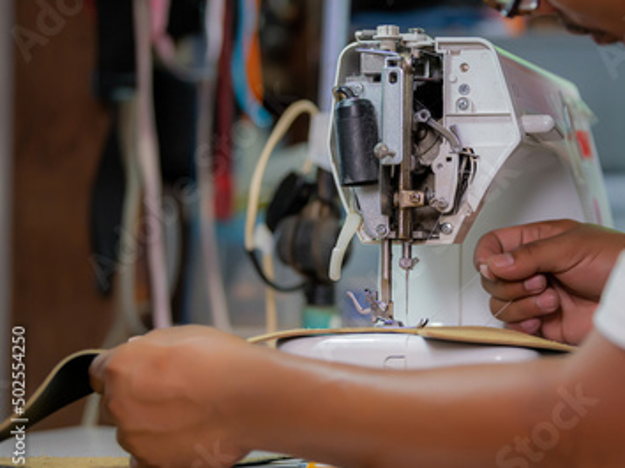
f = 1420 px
Q1. In this picture, how far from the camera is the sewing machine seen at column 452, row 163? Answer in m.
A1. about 1.20 m

